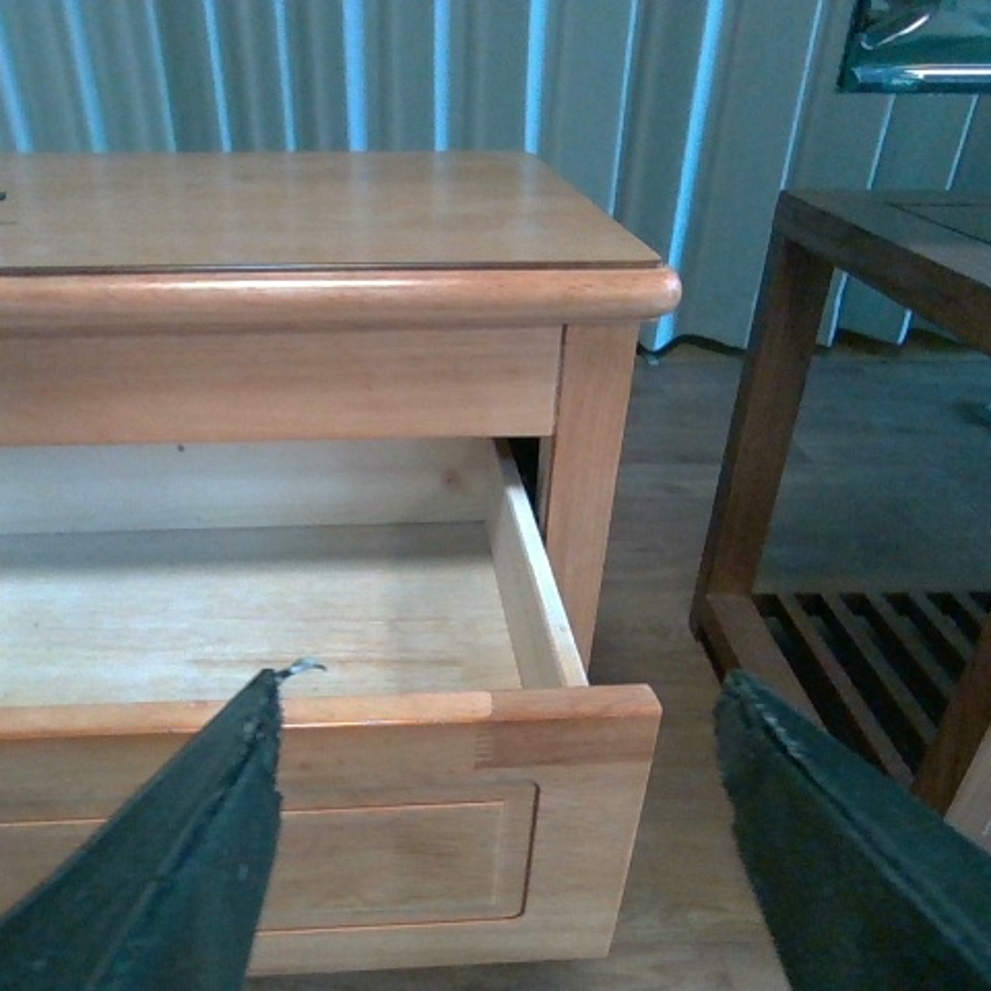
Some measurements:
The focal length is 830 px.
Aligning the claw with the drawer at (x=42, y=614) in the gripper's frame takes 227 millimeters left and 222 millimeters down.
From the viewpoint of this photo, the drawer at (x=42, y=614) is 474 millimeters away.
